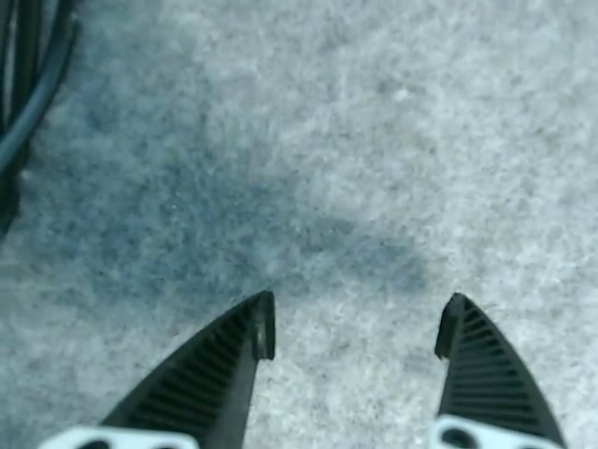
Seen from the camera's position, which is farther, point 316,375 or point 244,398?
point 316,375

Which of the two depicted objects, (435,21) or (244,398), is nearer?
(244,398)

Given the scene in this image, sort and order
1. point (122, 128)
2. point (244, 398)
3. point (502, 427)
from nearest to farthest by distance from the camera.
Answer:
point (502, 427)
point (244, 398)
point (122, 128)

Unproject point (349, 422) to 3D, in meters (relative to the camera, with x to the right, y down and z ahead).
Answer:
(0.013, 0.064, 0.137)

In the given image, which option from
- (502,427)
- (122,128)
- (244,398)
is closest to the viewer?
(502,427)

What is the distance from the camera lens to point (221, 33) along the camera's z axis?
124mm

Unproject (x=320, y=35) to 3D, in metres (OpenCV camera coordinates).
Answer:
(0.003, -0.057, 0.127)

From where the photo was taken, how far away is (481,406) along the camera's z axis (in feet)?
0.27

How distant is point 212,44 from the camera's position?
4.88 inches

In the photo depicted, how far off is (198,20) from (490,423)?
12.5 centimetres

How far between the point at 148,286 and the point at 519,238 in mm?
118

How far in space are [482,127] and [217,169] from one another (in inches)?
3.31

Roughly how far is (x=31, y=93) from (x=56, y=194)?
0.03m

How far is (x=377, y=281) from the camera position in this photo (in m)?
0.13

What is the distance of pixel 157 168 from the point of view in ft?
0.41

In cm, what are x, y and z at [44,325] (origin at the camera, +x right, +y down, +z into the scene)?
(-7.8, 2.9, 12.4)

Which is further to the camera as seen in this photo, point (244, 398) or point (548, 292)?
point (548, 292)

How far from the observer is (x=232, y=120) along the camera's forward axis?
0.413 ft

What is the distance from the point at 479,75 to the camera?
13.3 cm

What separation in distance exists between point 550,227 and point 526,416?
8.0 centimetres

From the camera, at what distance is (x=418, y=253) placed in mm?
135

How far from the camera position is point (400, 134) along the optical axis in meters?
0.13

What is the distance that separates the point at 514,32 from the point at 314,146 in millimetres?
73
